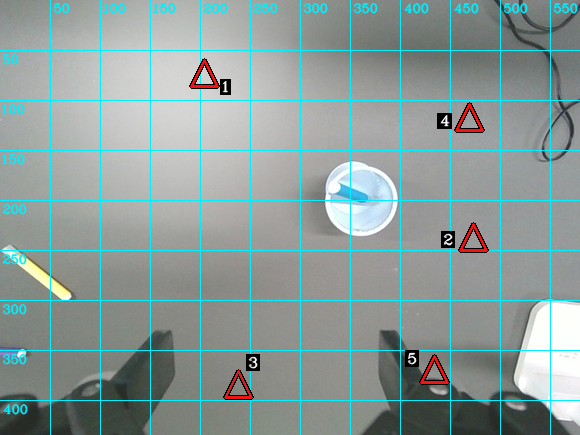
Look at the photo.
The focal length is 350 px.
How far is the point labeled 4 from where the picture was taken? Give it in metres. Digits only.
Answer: 0.505
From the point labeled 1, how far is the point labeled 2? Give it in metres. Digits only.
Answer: 0.475
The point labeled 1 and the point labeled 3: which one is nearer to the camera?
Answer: point labeled 1
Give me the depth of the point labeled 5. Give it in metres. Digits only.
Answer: 0.587
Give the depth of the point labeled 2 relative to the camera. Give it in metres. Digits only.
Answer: 0.539
